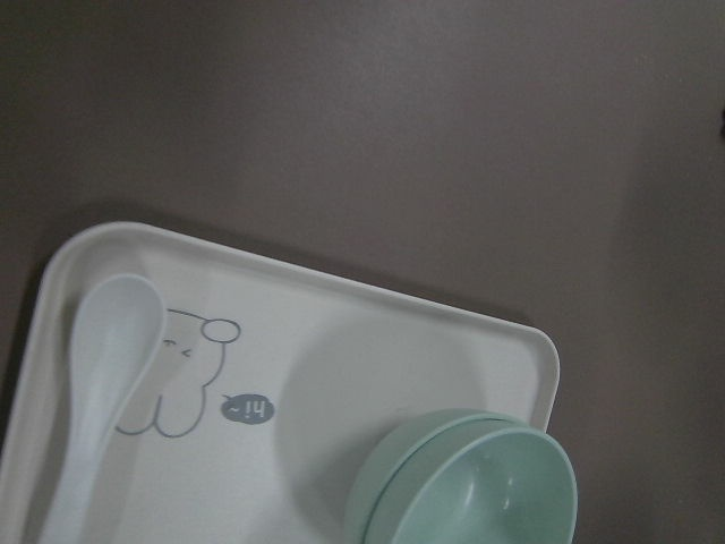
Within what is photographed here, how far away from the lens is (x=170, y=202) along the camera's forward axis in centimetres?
25.0

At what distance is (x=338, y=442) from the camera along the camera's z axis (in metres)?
0.302

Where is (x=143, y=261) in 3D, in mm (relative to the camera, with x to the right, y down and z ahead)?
(-102, -6, 246)

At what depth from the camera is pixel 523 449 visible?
0.284 metres

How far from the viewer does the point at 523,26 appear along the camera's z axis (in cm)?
32.9

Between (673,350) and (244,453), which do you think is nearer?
(244,453)

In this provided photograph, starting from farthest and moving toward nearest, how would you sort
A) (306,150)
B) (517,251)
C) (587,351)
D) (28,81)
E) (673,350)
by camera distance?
(673,350) → (587,351) → (517,251) → (306,150) → (28,81)

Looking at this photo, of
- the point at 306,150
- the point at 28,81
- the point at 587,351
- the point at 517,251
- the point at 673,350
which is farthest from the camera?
the point at 673,350

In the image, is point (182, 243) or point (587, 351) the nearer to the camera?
point (182, 243)

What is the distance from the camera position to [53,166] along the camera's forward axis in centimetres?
22.7

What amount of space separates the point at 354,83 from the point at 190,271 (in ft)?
0.431

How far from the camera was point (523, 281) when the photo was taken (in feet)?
1.155

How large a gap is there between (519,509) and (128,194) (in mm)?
273

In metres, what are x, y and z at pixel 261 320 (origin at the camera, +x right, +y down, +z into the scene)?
(-0.053, 0.023, 0.274)

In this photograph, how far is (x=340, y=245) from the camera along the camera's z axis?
29.1 centimetres

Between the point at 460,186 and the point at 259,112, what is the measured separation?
12.8cm

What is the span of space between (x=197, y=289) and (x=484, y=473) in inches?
7.58

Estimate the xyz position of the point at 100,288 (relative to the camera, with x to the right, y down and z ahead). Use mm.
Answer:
(-110, 6, 220)

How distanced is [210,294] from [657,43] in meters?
0.363

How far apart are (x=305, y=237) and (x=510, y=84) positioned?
0.542 ft

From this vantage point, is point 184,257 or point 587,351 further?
point 587,351

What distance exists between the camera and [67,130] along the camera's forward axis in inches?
8.99

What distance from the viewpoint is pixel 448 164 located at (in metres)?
0.316
